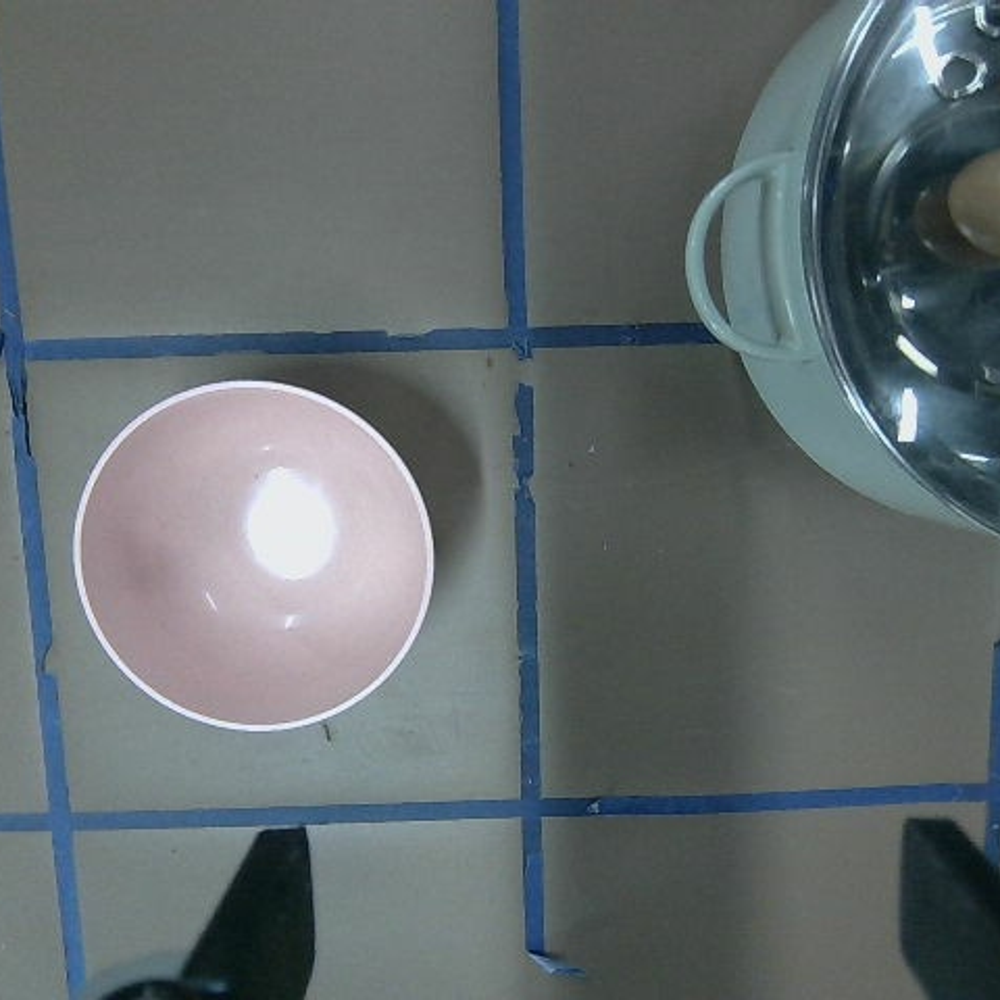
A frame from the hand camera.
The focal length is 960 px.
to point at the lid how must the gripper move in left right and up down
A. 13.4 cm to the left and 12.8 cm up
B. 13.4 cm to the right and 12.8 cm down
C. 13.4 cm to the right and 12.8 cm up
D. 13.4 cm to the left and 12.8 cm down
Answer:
C
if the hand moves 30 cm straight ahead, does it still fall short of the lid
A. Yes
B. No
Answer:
B
